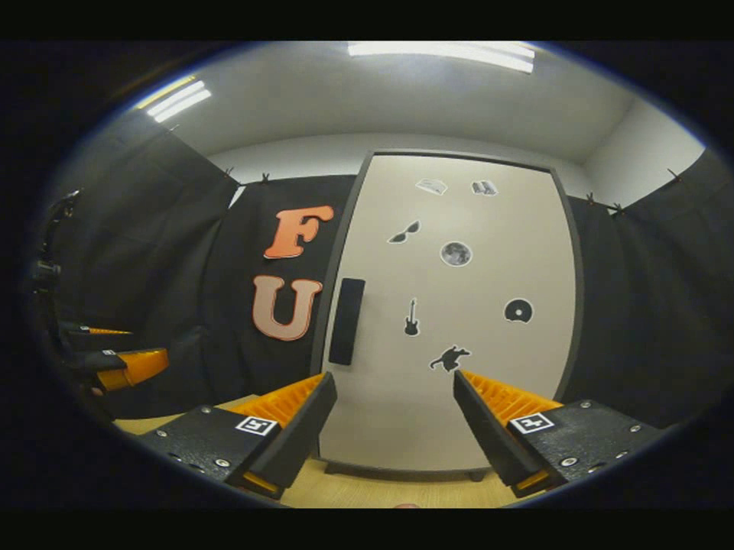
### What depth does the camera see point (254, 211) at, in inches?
43.1 inches

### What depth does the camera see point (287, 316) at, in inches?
39.1 inches

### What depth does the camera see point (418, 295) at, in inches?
14.7 inches

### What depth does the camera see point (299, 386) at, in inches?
4.8 inches

